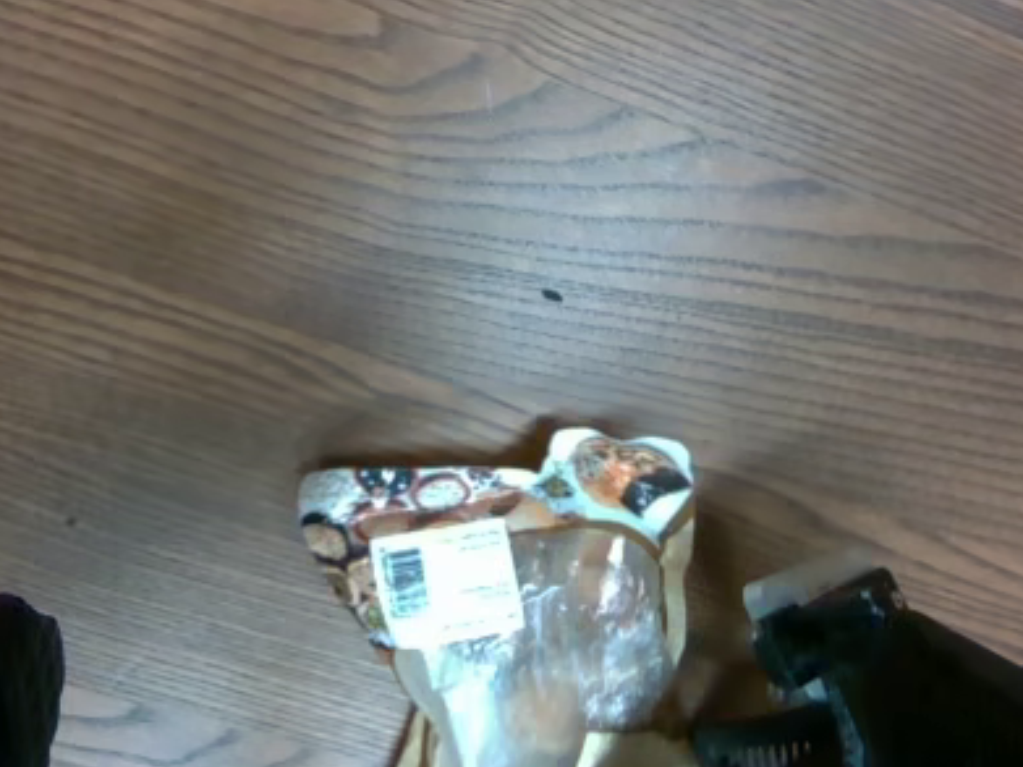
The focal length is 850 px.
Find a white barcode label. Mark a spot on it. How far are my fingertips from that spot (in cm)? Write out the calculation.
Where the fingertips would meet: pixel (448, 649), depth ≈ 9.5 cm
White barcode label: pixel (443, 569), depth ≈ 30.7 cm
Ahead = object depth − fingertip depth = 30.7 − 9.5 = 21.2 cm
Right of the fingertips ≈ -0.4 cm
Down from the fingertips ≈ 4.6 cm
Straight-line distance = √(ahead² + right² + down²) = √(21.2² + (-0.4)² + 4.6²) = 21.7 cm
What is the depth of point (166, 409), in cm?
32.5
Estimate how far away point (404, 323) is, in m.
0.33
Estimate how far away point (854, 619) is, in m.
0.26
